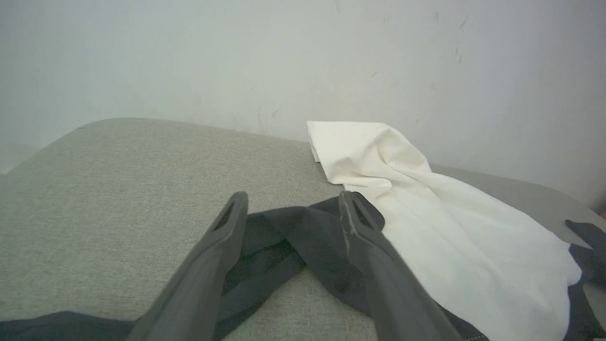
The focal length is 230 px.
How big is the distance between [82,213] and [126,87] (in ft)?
1.346

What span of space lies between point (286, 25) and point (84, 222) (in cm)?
44.8

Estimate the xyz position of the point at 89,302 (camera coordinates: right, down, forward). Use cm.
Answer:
(-14.9, 9.6, 15.8)

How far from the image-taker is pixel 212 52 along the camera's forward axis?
0.480 meters

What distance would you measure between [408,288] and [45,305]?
23.2 centimetres

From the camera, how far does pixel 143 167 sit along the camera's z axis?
0.933 ft

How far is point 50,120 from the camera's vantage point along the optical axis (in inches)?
21.29

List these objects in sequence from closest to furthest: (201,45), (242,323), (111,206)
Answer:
(242,323) < (111,206) < (201,45)

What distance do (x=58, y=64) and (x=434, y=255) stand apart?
0.759 m

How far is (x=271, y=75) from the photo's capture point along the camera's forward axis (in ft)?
1.686

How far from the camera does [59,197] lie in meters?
0.228

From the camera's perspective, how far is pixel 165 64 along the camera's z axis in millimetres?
487

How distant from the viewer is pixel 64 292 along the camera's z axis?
159mm

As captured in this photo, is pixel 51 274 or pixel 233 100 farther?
pixel 233 100

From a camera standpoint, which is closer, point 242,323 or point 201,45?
point 242,323

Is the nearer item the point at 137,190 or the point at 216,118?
the point at 137,190

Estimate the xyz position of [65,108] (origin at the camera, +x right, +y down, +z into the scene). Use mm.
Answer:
(-554, -137, 527)

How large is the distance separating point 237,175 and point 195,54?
33.6 cm

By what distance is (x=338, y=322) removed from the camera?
7.00 inches

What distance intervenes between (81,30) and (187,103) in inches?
9.33

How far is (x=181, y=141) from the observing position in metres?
0.352

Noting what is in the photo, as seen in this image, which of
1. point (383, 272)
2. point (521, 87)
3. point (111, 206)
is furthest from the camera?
point (521, 87)

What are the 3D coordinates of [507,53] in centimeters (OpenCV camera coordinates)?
(46.7, -25.7, 50.5)
